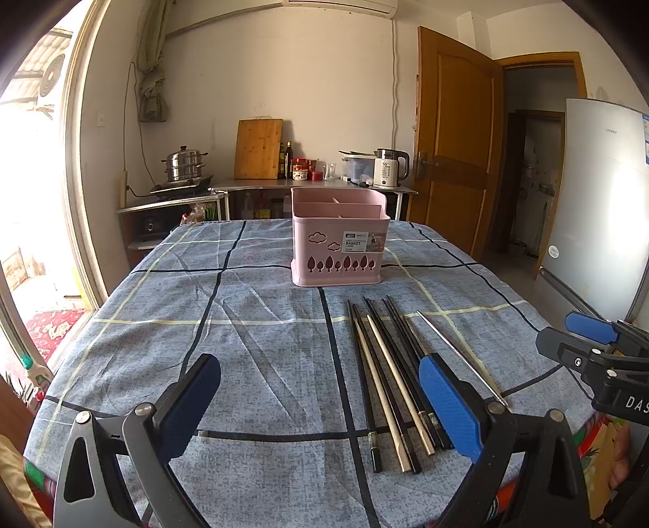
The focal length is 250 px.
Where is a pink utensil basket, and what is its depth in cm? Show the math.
Location: (339, 248)
Edge pixels: (293, 237), (385, 237)
Span in pixels = 385 - 293 = 92 px
Actual span ≈ 14.1 cm
Distance = focal length × actual span / span in pixels = 250 × 14.1 / 92 = 38.3 cm
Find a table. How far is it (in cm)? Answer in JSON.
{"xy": [243, 345], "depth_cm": 26.7}
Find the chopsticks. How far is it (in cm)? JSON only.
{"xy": [398, 375], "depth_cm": 23.9}
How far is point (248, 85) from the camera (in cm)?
128.1
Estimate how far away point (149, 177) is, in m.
1.391
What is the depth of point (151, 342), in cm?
25.4
